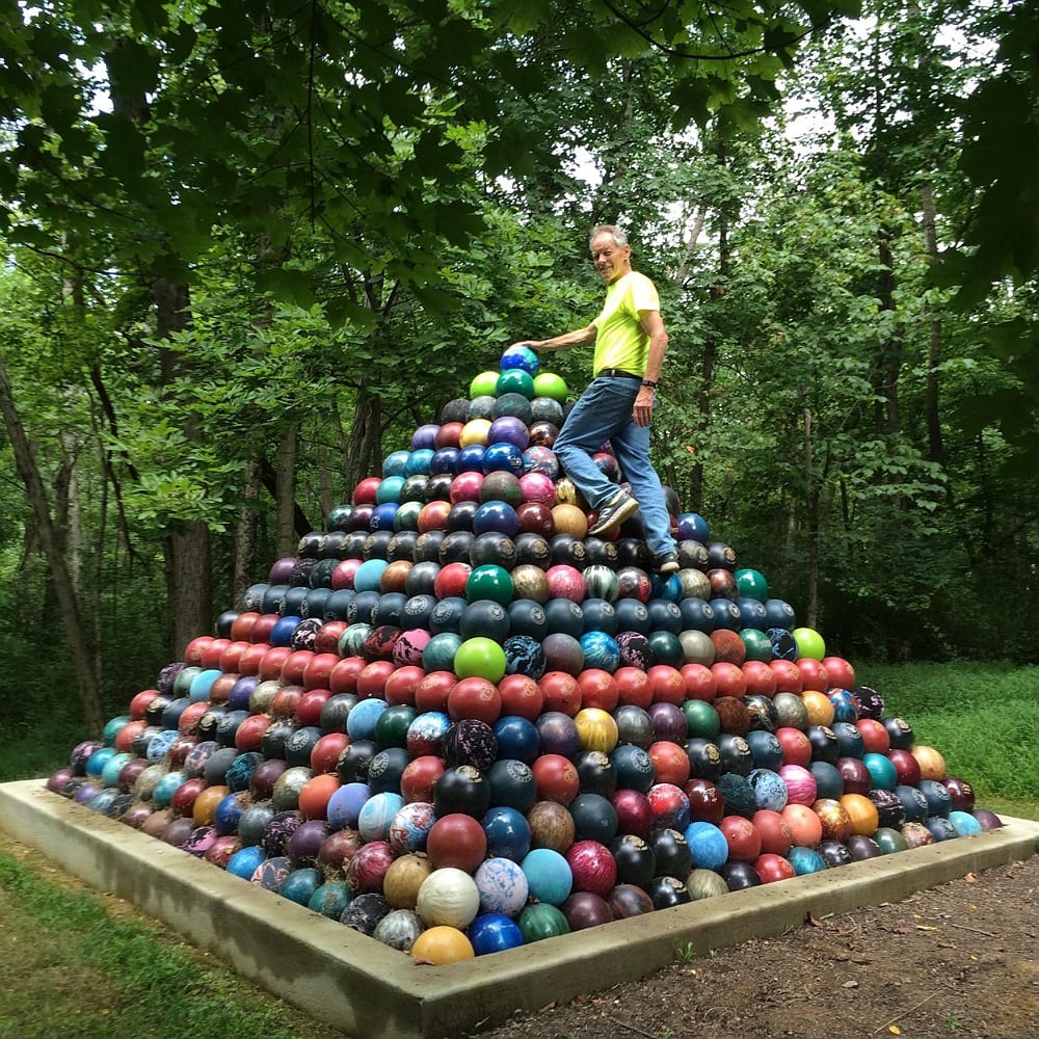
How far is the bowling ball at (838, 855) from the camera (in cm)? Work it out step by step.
Edge pixels: (819, 854), (850, 854)
Real span ~ 18.4 cm
Span in pixels = 850 - 819 = 31 px
Focal length ~ 930 px
Distance = focal length * real span / span in pixels = 930 * 18.4 / 31 = 552.0 cm
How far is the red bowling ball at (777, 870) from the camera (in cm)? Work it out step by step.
Edge pixels: (754, 868), (794, 869)
Real span ~ 22.3 cm
Span in pixels = sqrt((794 - 754)**2 + (869 - 868)**2) = 40 px
Distance = focal length * real span / span in pixels = 930 * 22.3 / 40 = 518.5 cm
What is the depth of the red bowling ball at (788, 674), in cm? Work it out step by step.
Edge pixels: (784, 659), (784, 692)
Real span ~ 22.1 cm
Span in pixels = 692 - 659 = 33 px
Distance = focal length * real span / span in pixels = 930 * 22.1 / 33 = 622.8 cm
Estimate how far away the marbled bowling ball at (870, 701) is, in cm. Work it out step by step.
Edge pixels: (869, 686), (869, 719)
Real span ~ 23.0 cm
Span in pixels = 719 - 686 = 33 px
Distance = focal length * real span / span in pixels = 930 * 23.0 / 33 = 648.2 cm
